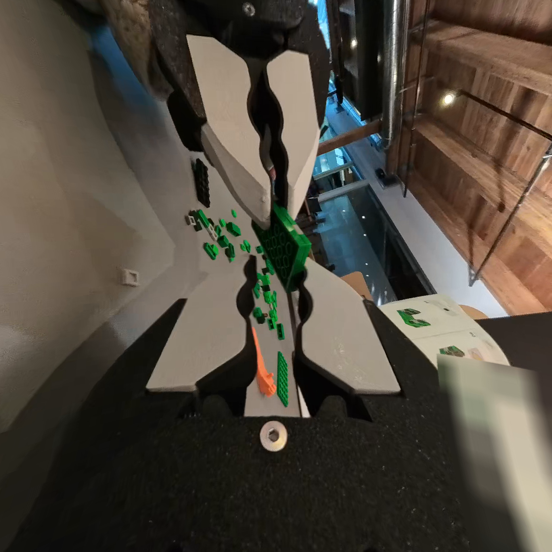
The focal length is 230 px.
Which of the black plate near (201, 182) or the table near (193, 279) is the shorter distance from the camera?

The table

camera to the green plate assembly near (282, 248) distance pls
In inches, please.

~4.7 in

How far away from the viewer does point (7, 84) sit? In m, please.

~0.092 m

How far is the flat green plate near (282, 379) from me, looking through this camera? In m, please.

~0.306 m

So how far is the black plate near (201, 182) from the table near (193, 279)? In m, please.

~0.110 m

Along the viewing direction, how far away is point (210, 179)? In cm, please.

~27.2 cm

